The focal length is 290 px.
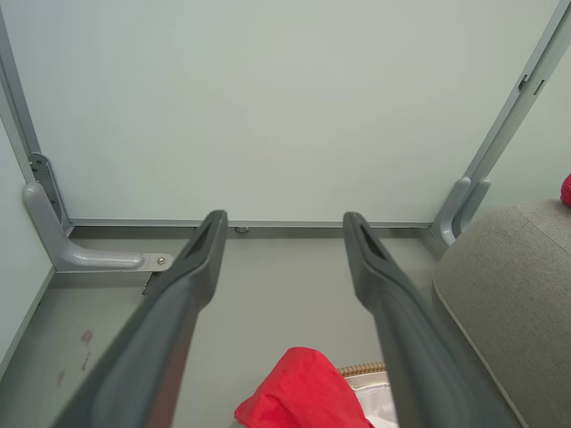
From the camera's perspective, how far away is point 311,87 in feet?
1.775

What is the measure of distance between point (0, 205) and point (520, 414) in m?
0.794

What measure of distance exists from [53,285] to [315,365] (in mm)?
554

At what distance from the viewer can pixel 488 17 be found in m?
0.524

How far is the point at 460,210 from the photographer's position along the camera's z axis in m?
0.823

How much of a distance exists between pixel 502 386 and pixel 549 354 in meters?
0.101

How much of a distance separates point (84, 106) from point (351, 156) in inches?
20.94

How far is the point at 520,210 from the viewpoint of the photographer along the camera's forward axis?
0.488m

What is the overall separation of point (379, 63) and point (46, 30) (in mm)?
555

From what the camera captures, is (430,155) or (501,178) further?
(501,178)

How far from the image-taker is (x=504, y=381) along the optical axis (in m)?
0.448

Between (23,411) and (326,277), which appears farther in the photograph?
(326,277)

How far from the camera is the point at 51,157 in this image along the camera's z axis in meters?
0.518

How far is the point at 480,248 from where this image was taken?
1.668 feet

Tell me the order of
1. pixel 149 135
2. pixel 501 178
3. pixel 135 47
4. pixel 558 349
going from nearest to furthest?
pixel 558 349
pixel 135 47
pixel 149 135
pixel 501 178

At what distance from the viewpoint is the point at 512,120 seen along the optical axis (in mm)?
687

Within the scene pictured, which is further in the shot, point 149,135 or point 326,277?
point 326,277

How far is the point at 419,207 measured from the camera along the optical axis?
0.803 metres

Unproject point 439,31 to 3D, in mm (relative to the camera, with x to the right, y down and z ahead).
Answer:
(287, -339, 525)

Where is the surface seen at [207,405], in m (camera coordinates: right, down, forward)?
(-0.126, 0.310, 0.465)

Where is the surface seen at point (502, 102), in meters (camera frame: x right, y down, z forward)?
(0.494, -0.253, 0.650)

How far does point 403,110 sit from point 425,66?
91 millimetres

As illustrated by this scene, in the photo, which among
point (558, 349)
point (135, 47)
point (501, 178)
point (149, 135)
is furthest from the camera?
point (501, 178)
